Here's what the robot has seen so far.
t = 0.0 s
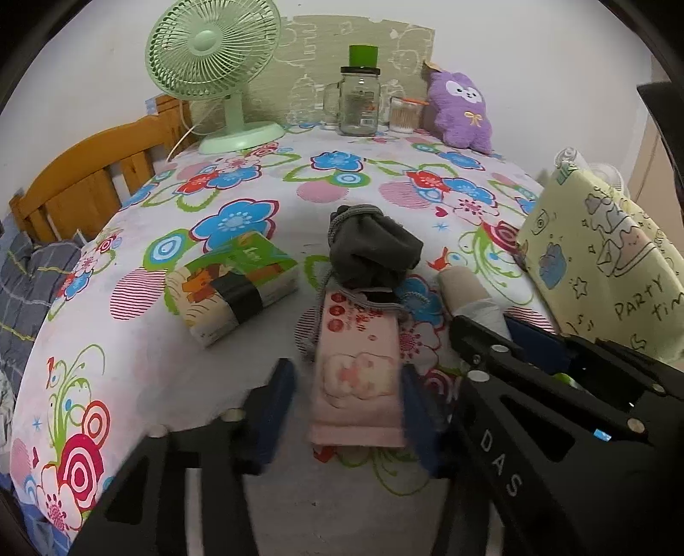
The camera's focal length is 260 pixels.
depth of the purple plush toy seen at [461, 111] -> around 39.3 cm
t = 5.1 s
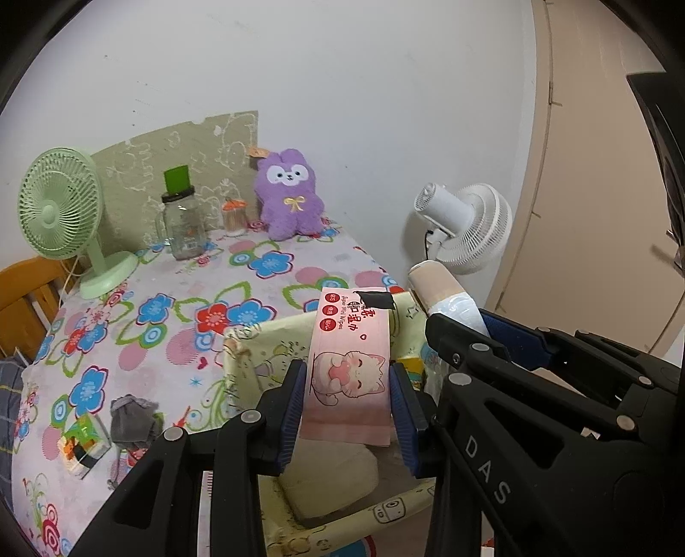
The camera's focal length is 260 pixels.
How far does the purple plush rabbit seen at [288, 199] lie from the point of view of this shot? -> around 50.6 cm
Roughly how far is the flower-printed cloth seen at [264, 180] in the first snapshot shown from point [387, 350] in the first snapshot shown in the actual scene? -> around 25.2 cm
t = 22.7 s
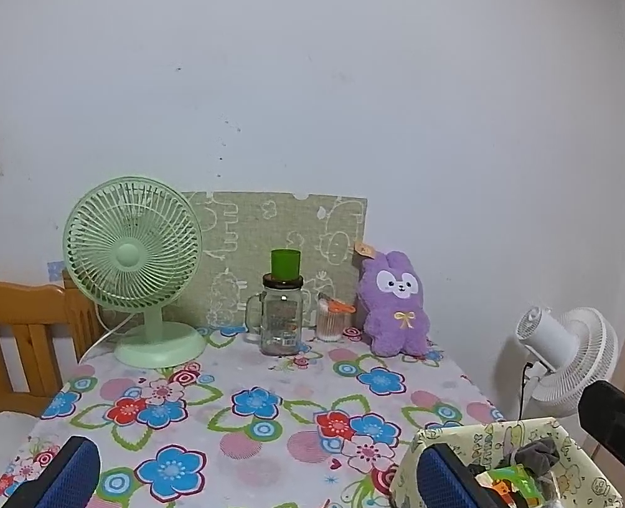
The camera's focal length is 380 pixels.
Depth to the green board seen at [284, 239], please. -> around 78.8 cm
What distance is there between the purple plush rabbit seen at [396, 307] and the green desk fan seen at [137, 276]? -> around 46.9 cm
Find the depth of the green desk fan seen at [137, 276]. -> around 52.0 cm
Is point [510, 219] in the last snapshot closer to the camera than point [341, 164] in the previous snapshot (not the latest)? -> no
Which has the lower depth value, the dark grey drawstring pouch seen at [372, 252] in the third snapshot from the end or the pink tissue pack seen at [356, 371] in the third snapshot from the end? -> the pink tissue pack
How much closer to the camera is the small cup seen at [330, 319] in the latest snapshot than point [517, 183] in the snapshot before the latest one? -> 12.5 cm
